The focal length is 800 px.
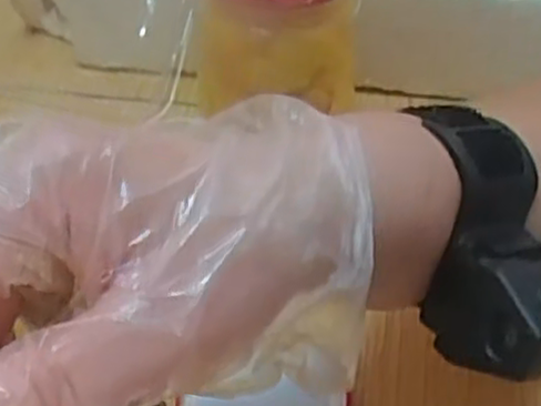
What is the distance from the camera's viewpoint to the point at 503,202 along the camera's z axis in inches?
10.67

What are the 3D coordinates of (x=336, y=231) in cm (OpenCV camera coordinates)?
(1.7, 0.7, 21.3)

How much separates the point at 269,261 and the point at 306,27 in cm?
19.3

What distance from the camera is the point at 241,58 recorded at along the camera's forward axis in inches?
14.98

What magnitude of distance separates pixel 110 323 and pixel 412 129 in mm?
127

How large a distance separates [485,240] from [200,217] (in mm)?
118

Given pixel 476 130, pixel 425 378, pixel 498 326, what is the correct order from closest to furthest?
1. pixel 498 326
2. pixel 476 130
3. pixel 425 378

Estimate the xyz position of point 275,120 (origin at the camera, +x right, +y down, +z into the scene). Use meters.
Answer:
(0.001, -0.024, 0.230)

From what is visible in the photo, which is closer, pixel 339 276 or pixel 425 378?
pixel 339 276

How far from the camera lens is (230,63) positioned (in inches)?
15.21

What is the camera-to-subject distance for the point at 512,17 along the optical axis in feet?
1.43

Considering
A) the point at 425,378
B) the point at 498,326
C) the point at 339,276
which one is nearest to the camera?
the point at 339,276

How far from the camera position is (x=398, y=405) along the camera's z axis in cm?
33.8

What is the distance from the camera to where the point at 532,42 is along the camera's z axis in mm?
447

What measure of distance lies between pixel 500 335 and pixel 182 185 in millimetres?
108

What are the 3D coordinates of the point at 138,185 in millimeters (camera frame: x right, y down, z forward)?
(-31, -4, 184)

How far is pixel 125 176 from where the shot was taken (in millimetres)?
184

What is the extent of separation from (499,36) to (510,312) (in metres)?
0.25

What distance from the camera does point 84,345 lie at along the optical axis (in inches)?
6.92

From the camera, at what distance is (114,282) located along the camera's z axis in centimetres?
18.2

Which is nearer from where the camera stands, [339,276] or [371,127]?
[339,276]

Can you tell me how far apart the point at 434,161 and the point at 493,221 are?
0.03 metres

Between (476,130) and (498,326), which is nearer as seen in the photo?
(498,326)
